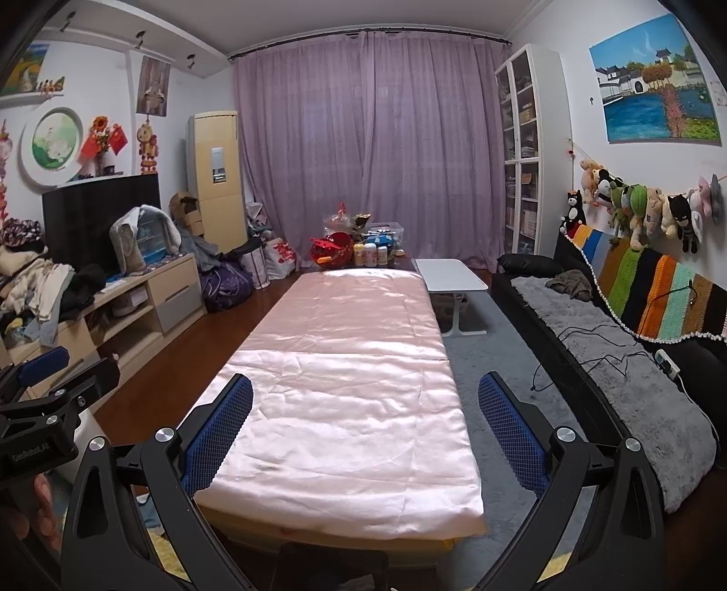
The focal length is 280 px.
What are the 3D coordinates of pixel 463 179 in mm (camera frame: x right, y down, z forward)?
(921, -1097, 2282)

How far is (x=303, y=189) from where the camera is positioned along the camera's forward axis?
98.15 inches

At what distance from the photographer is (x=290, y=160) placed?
237.8 centimetres

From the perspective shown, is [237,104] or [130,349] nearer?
[130,349]

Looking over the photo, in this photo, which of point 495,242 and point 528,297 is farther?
point 495,242

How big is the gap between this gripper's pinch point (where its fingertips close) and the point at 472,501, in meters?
0.321

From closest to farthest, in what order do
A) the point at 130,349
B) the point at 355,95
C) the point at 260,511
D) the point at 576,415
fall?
1. the point at 260,511
2. the point at 576,415
3. the point at 130,349
4. the point at 355,95

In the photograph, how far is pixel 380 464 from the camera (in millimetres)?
370

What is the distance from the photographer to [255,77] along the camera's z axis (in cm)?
202.3

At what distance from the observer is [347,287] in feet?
3.502

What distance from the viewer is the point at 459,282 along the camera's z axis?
56.35 inches

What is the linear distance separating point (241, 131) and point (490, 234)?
263.4 cm

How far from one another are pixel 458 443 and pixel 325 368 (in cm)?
33.1

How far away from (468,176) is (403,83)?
42.27 inches

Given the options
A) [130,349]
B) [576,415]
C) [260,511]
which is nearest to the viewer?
[260,511]

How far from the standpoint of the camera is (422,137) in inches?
85.71

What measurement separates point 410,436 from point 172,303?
1.728 m

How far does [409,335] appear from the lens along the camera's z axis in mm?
720

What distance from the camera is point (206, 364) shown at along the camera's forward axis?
1308 mm

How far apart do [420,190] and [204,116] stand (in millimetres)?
2083

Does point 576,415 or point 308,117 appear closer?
point 576,415

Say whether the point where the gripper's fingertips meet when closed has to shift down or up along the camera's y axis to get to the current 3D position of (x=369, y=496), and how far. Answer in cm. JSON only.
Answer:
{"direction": "down", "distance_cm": 23.3}

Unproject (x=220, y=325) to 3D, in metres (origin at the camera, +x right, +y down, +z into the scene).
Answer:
(-0.964, 0.176, 1.718)

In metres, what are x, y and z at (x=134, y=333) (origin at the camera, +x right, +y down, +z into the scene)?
(-1.472, 0.218, 1.357)

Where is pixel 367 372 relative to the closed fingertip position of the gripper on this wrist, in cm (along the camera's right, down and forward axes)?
(0.9, 12.1, 45.9)

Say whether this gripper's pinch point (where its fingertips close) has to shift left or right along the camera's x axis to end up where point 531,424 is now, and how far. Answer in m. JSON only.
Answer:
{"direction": "right", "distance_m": 0.053}

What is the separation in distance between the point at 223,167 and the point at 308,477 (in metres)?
2.491
